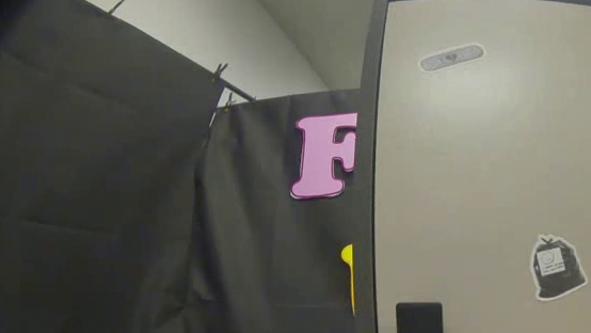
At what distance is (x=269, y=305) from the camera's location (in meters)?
0.885

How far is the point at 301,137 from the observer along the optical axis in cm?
121.6

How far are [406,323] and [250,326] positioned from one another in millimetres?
779

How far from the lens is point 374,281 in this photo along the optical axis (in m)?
0.219

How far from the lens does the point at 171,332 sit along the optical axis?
32.06 inches

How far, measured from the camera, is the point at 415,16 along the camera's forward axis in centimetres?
30.0

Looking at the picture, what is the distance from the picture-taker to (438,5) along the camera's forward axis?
0.297 meters

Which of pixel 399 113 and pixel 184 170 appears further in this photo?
pixel 184 170

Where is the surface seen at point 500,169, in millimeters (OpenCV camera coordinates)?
(139, -2, 212)

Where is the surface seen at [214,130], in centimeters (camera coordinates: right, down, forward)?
(-30.9, -15.9, 128.1)

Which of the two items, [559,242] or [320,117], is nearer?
[559,242]

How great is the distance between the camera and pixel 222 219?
3.432 ft

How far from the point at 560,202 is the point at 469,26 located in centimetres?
20.3

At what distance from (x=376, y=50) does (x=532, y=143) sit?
0.164 m

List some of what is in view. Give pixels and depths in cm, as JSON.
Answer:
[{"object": "pale grey door", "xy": [564, 274], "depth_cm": 16.5}]

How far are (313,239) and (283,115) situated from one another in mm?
550

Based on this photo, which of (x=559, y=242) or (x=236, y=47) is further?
(x=236, y=47)

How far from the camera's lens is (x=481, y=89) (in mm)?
242
